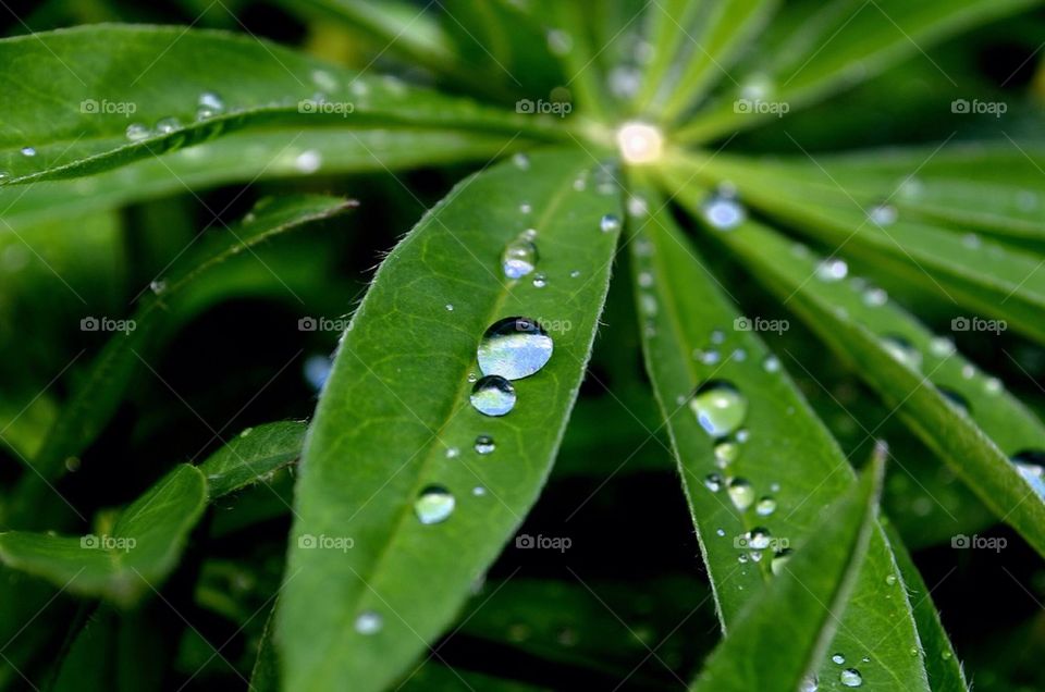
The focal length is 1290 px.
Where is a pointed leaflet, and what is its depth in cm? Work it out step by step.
Pixel: (146, 332)
Endpoints: (15, 508), (303, 195)
Size in the image = sqrt((303 - 15)^2 + (508 - 195)^2) = 425 px
Actual size ≈ 3.6 cm
Distance from the camera = focal length * actual size / size in the image = 1290 * 3.6 / 425 = 10.9 cm
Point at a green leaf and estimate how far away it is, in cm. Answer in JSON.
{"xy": [253, 456], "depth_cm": 9.3}
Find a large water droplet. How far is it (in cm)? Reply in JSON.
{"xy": [514, 348], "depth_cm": 9.4}
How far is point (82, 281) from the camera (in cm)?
13.6
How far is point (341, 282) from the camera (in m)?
0.15
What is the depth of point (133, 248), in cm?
14.3
